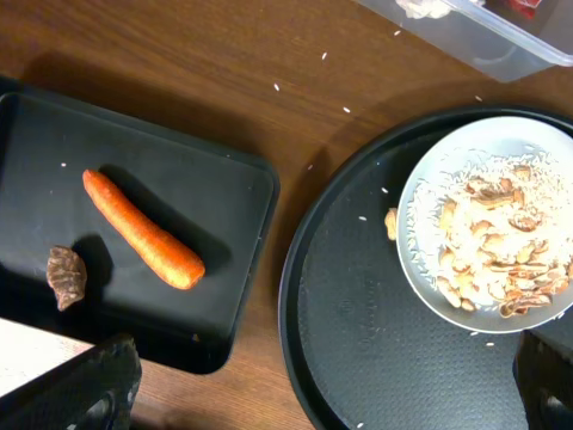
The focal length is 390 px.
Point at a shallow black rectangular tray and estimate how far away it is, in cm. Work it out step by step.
Location: (19, 155)
Opposite edges: (53, 331), (120, 114)
Size in the image = sqrt((120 - 53)**2 + (331 - 114)**2) = 227 px
True size ~ 19.3 cm
Distance from the camera = focal length * true size / size in the image = 390 * 19.3 / 227 = 33.2 cm
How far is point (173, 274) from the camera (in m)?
0.321
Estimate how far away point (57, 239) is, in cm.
34.5
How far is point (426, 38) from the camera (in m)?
0.332
